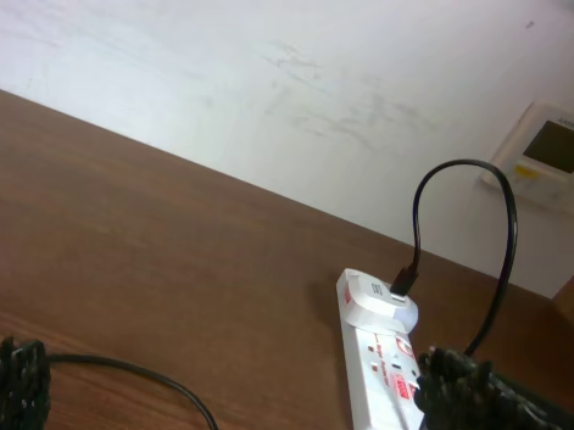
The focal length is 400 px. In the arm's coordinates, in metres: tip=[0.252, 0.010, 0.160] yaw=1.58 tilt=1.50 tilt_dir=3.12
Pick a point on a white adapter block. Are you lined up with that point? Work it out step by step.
White adapter block: pixel (382, 366)
Where the gripper would land if lowered vertically: below the image
Offset right in the image ~ 0.177 m
Offset up in the image ~ 0.166 m
Image right, in the arm's axes = (cos(yaw), sin(yaw)) = (cos(1.58), sin(1.58)) = (-0.009, 1.000)
Image up, in the arm's axes = (-sin(yaw), cos(yaw)) = (-1.000, -0.009)
Move = offset right * image right + offset up * image up = 0.177 * (-0.009, 1.000) + 0.166 * (-1.000, -0.009) = (-0.168, 0.176) m
Target = tip + move = (0.252, 0.010) + (-0.168, 0.176) = (0.084, 0.186) m
Length of the move = sqrt((-0.168)**2 + 0.176**2) = 0.243 m
Lined up (within 0.02 m)? 0.243 >= 0.02, so no
